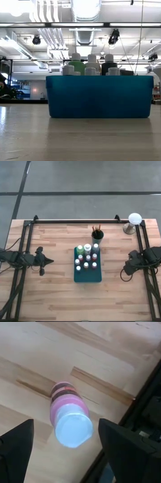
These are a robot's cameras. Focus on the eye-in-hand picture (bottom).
Between the point at (75,434) and the point at (154,375), what's closest to the camera? Use a full sentence.
Between the point at (75,434) and the point at (154,375), the one more in the foreground is the point at (75,434).
Which has more distance from the camera: the point at (134,469) or the pink white-capped bottle seen at (68,418)? Use a full sentence.
Comparing the point at (134,469) and the pink white-capped bottle seen at (68,418), the more distant object is the pink white-capped bottle seen at (68,418).
How far away does the point at (55,358) sit from the point where this was shot? Use a full sentence.
Along the camera's viewing axis, the point at (55,358) is 17.8 cm out.
